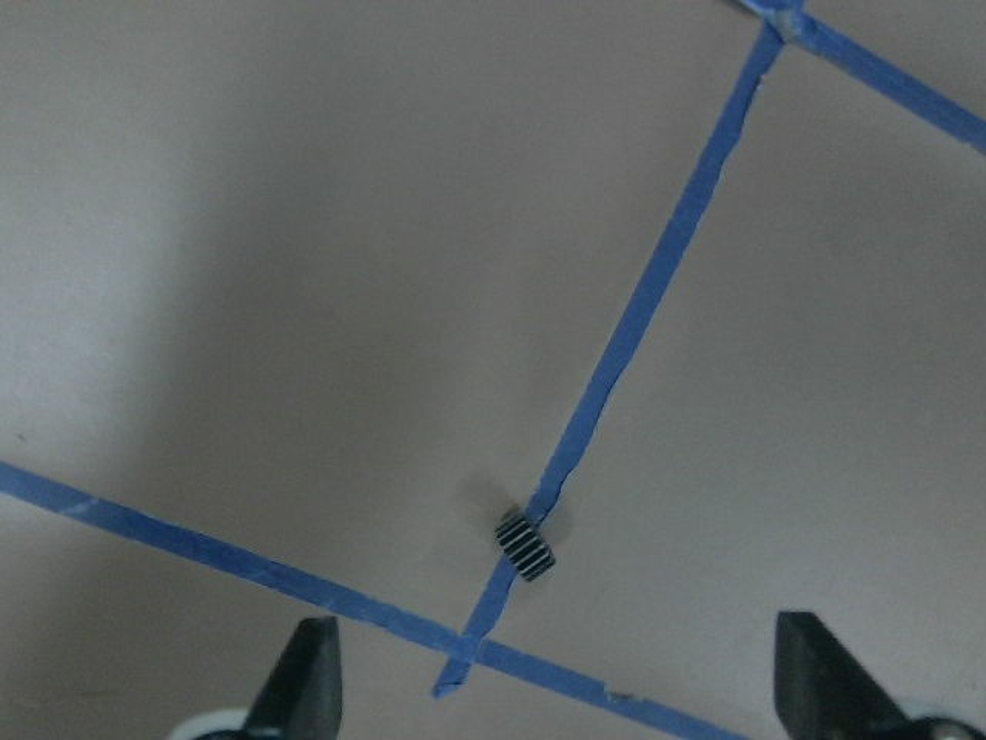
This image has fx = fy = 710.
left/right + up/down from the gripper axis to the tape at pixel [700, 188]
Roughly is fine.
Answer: right: 6 centimeters and up: 11 centimeters
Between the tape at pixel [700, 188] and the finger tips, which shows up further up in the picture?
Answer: the tape at pixel [700, 188]
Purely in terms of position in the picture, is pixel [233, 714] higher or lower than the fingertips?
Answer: lower
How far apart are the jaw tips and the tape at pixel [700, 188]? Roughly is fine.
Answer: 15 centimeters
